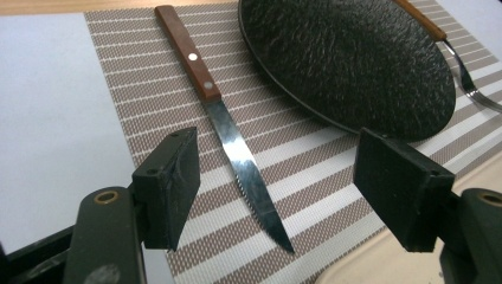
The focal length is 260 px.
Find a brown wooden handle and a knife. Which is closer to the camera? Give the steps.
Brown wooden handle: pixel (173, 26), depth: about 19.6 cm
Knife: pixel (250, 180), depth: about 16.1 cm
Compare the depths: 16.1 < 19.6
Closer: knife
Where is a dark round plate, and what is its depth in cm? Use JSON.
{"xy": [349, 55], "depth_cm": 24.0}
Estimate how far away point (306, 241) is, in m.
0.153
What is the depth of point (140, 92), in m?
0.172
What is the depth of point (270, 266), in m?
0.141
